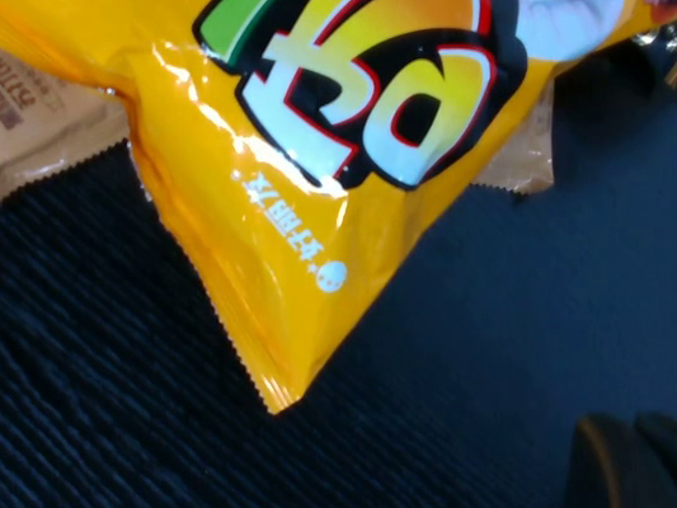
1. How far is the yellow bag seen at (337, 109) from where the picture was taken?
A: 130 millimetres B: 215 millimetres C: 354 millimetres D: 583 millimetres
B
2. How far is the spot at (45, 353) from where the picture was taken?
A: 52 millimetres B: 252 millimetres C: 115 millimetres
B
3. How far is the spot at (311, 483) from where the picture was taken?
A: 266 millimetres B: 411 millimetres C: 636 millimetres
A
